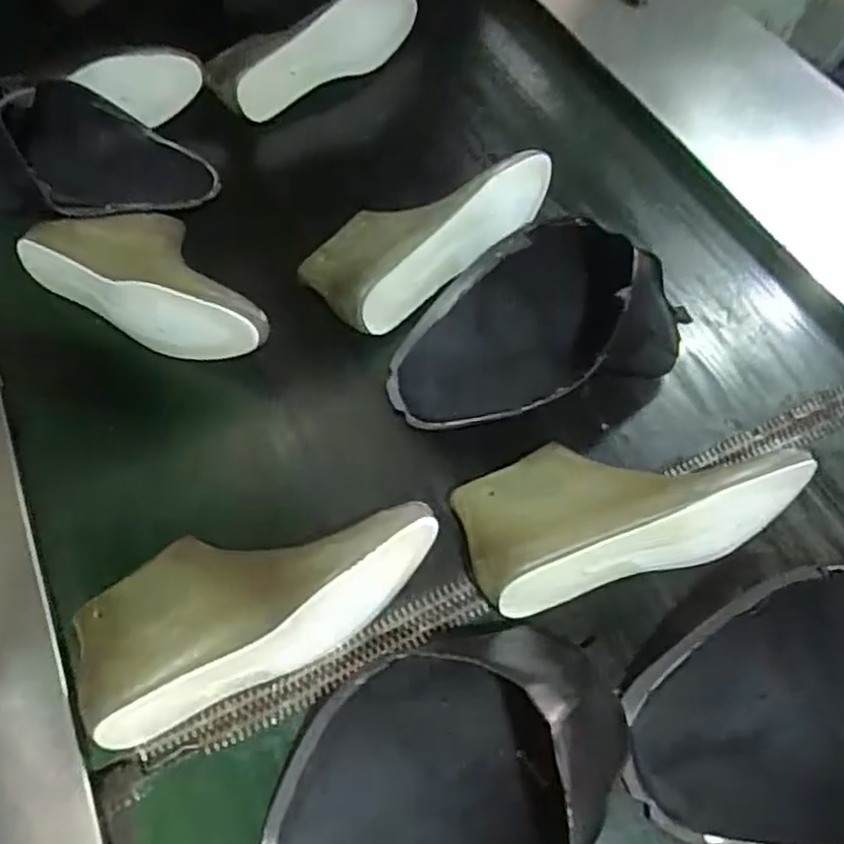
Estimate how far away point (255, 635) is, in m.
0.490
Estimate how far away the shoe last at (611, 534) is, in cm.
56.7
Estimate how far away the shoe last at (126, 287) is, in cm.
69.2
